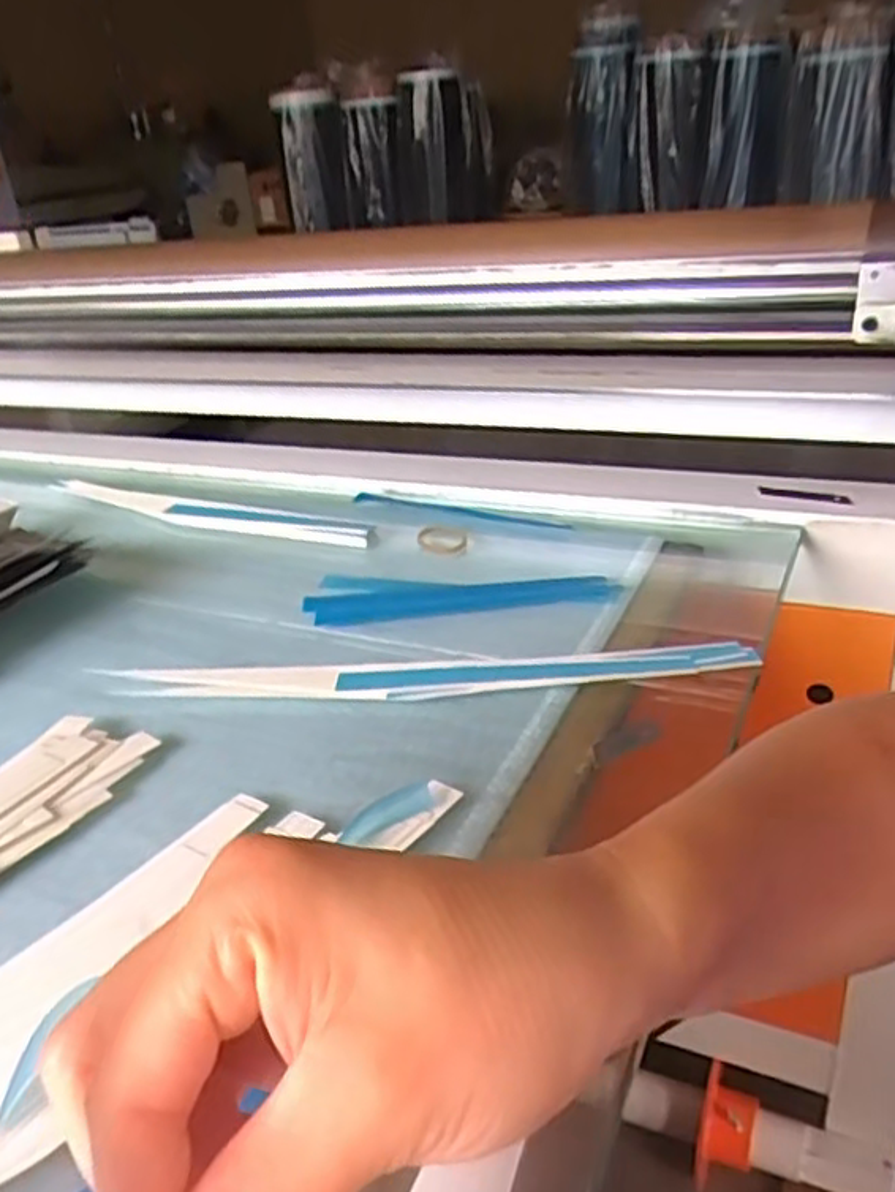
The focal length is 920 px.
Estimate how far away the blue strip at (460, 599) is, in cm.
65.7
